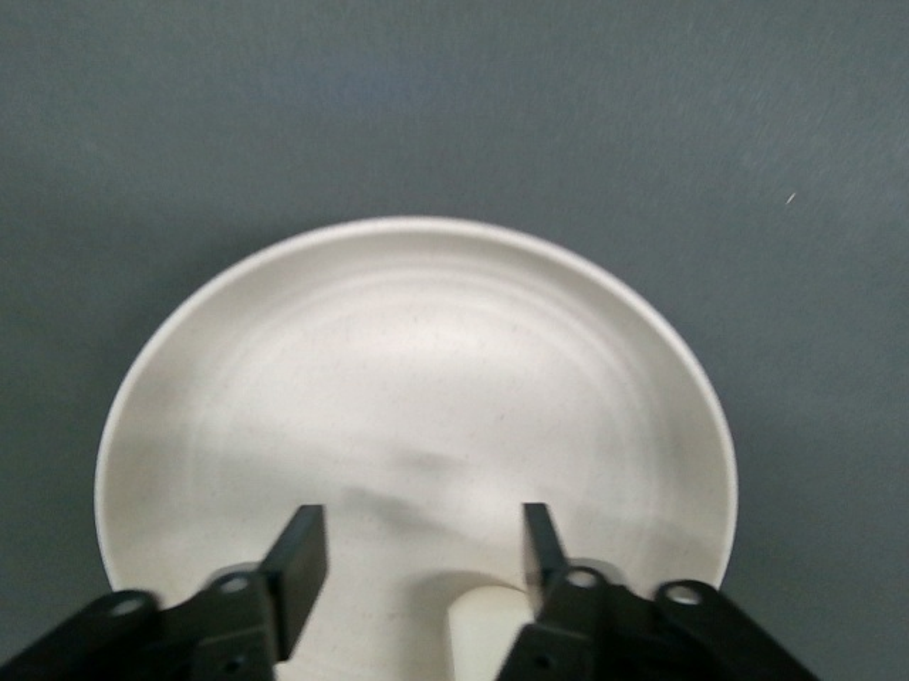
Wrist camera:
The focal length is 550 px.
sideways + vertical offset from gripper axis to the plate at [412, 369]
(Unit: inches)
Left: 0.2 inches, up: 2.1 inches
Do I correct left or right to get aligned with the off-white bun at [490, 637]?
Right
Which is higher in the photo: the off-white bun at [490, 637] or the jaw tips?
The jaw tips
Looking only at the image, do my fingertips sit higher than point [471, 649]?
Yes
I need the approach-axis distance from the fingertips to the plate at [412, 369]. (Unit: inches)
1.0 inches
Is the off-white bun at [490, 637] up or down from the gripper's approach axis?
Down
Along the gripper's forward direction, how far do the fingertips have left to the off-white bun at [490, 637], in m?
0.026 meters
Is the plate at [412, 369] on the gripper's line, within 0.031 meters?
No
